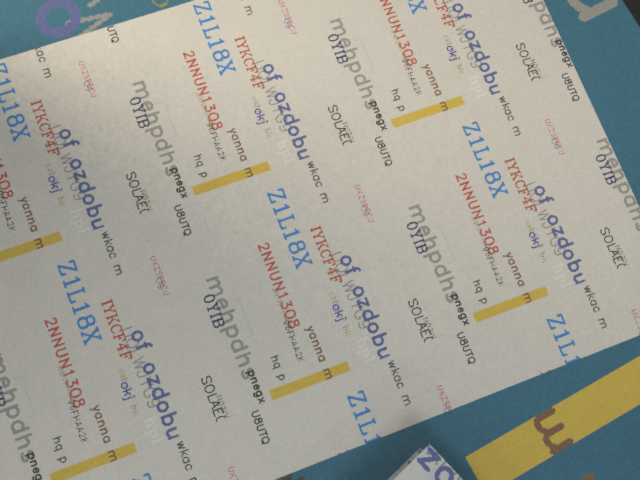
**Question:** Checking: how far is the spot at pixel (117, 322) from my camera right now? Give it in cm. Answer in a sentence.
**Answer:** The depth is 46.6 centimetres.

**Question:** Distance of the spot at pixel (119, 48) from the lens? Give it in cm. Answer in a sentence.
**Answer:** It's roughly 49.7 centimetres from the lens.

**Question:** Find the depth of the spot at pixel (108, 349). Give it in cm. Tell me briefly.
**Answer:** Approximately 46.3 centimetres.

**Question:** does the camera sit more than 100 centimetres from the spot at pixel (386, 78)
**Answer:** no

**Question:** Report the depth value at the spot at pixel (371, 246). Give it in cm. Answer in a sentence.
**Answer:** The depth is 48.6 centimetres.

**Question:** How far away does the spot at pixel (343, 436) sit from the point where this was shot? Give it in cm. Tell me briefly.
**Answer:** Depth: 46.4 centimetres.

**Question:** Tell me if the spot at pixel (286, 73) is nearer to the camera than 100 centimetres.
**Answer:** yes

